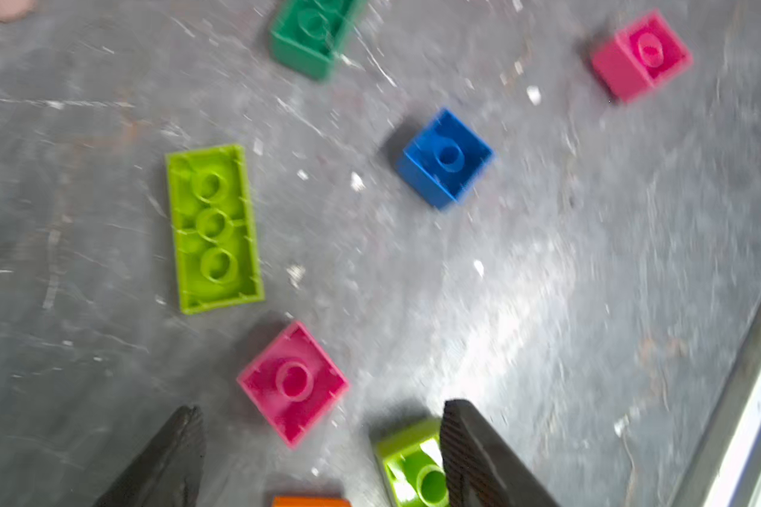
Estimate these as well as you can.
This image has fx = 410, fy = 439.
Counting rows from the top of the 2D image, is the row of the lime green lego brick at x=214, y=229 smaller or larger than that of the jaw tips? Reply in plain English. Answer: The row number is smaller for the lime green lego brick at x=214, y=229.
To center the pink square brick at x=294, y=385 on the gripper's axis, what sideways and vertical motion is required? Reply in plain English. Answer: Shift 11 mm to the left and 44 mm down.
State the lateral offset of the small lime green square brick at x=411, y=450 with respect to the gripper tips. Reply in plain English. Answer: Best guess: 34 mm to the right.
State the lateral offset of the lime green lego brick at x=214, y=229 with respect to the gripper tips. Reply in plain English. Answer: Best guess: 46 mm to the left.
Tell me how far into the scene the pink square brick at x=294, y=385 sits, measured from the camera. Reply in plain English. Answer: 159 mm from the camera.
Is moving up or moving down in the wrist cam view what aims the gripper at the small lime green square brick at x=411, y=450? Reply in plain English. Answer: Down.
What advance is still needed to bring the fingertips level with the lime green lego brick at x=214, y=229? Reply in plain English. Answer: The lime green lego brick at x=214, y=229: 87 mm.
